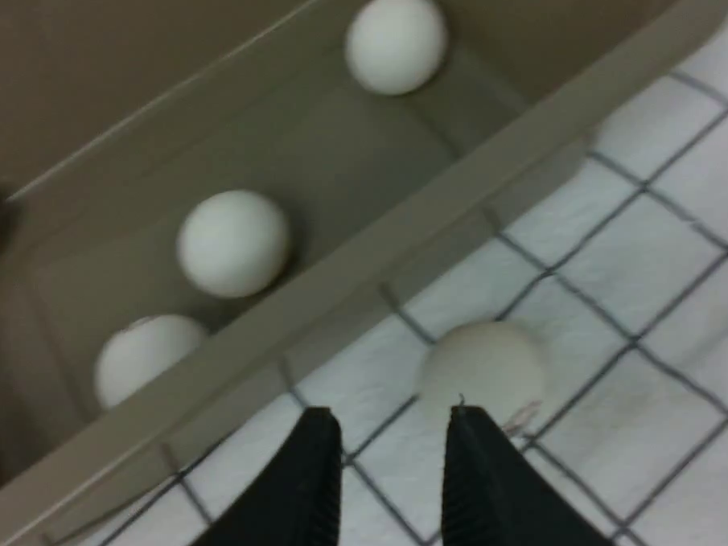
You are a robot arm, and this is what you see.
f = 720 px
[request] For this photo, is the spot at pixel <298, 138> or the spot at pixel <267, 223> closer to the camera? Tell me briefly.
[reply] The spot at pixel <267, 223>.
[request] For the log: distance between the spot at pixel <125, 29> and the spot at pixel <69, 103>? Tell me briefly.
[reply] Close to 4cm.
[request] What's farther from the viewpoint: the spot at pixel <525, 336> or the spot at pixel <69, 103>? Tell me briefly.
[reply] Farther: the spot at pixel <69, 103>
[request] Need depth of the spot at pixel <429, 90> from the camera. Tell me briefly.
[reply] Roughly 31cm.
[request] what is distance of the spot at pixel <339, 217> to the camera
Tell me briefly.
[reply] The spot at pixel <339, 217> sits about 29cm away.
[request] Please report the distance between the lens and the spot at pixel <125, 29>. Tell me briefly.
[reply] Close to 29cm.
